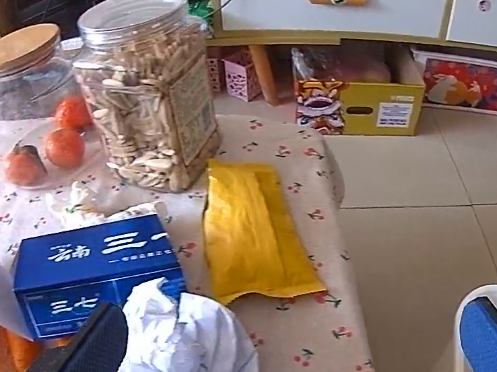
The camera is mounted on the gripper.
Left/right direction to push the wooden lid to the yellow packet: right.
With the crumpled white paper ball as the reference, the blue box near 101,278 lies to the left in the picture.
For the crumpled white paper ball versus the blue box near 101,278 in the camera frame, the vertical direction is down.
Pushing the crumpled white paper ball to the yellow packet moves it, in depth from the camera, farther
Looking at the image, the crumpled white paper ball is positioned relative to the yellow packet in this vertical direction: down.
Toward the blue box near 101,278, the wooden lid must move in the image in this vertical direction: down.
